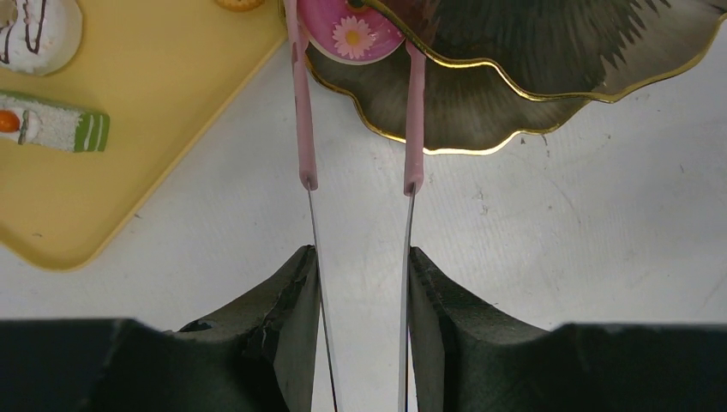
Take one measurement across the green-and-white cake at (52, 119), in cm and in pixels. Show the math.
True size ≈ 2.9 cm
Edge pixels: (48, 147), (55, 102)
Size in pixels = √((55 − 48)² + (147 − 102)²) = 46 px
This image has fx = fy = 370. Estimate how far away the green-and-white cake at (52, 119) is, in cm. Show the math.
Depth = focal length × true size ÷ size in pixels = 370 × 2.9 ÷ 46 = 23.3 cm
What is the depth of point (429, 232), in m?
0.301
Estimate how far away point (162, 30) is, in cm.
25.5
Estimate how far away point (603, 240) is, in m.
0.316
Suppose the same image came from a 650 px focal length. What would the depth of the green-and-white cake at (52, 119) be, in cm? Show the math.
Depth = focal length × true size ÷ size in pixels = 650 × 2.9 ÷ 46 = 41.0 cm
